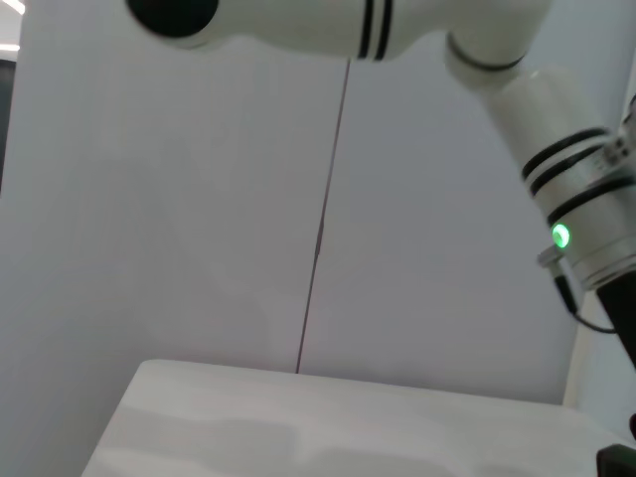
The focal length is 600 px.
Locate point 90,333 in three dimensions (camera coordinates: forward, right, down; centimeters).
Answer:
(69.3, -26.7, 10.7)

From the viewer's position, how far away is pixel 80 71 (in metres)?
0.647

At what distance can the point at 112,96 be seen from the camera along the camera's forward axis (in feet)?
2.156

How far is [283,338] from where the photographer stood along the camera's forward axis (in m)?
0.742

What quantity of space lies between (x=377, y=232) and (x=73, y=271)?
1.171 feet

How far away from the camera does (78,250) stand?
2.214ft

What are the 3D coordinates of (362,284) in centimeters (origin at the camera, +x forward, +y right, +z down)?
(75.5, 4.7, 5.6)

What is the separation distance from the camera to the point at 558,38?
0.765m

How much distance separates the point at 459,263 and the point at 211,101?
0.371 m

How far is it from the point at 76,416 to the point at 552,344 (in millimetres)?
618

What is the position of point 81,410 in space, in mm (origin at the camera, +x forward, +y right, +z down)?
(706, -282, 199)

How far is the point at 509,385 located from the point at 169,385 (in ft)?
1.498

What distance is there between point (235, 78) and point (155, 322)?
11.71 inches

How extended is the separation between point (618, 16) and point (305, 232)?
489 millimetres

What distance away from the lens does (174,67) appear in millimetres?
669

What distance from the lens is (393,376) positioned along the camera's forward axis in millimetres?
782

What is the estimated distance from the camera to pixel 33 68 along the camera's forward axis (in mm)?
636

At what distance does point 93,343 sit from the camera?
0.696 metres
